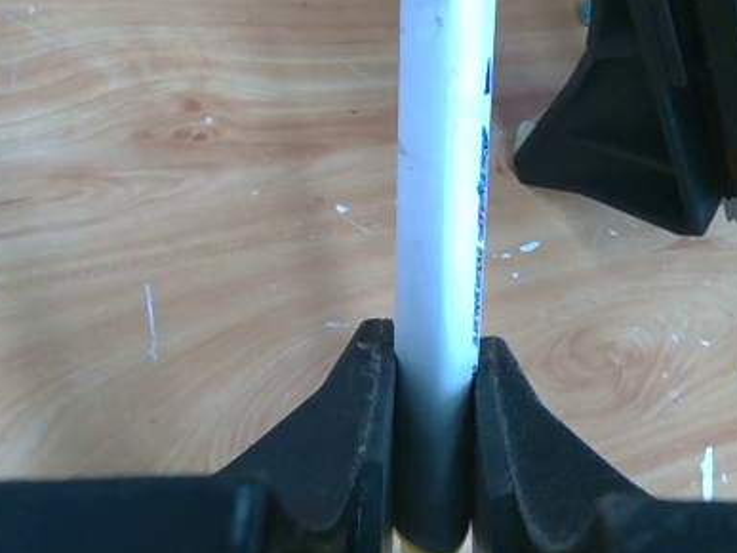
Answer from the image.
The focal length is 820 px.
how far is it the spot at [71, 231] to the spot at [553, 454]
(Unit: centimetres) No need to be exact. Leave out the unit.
19
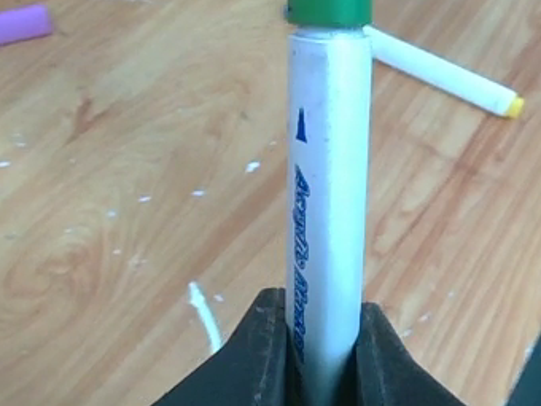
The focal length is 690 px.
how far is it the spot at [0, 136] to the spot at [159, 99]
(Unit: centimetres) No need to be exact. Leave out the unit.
6
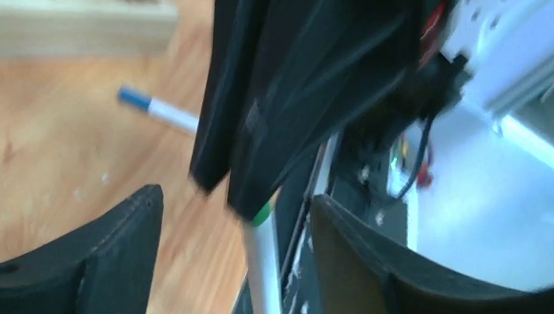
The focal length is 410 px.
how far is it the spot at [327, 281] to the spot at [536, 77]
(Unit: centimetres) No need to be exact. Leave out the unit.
77
